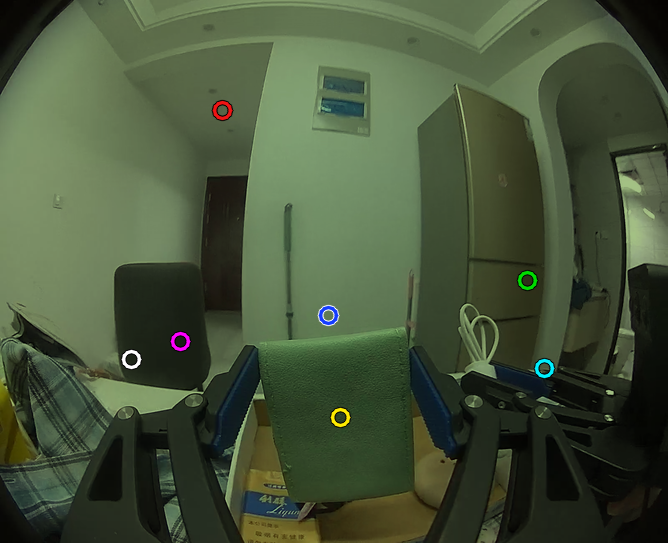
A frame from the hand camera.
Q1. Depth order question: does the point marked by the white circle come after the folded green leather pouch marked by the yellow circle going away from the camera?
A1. yes

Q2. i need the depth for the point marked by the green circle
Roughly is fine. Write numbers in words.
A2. thirty-seven inches

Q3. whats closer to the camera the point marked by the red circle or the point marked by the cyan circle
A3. the point marked by the cyan circle

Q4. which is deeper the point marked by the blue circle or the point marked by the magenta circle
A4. the point marked by the blue circle

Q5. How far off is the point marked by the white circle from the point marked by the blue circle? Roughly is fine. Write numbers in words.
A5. thirty-eight inches

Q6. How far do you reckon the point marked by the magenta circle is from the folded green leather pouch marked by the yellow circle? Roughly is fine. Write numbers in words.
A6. thirty-six inches

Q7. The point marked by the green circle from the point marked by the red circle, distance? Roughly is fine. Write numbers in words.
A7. one hundred eighteen inches

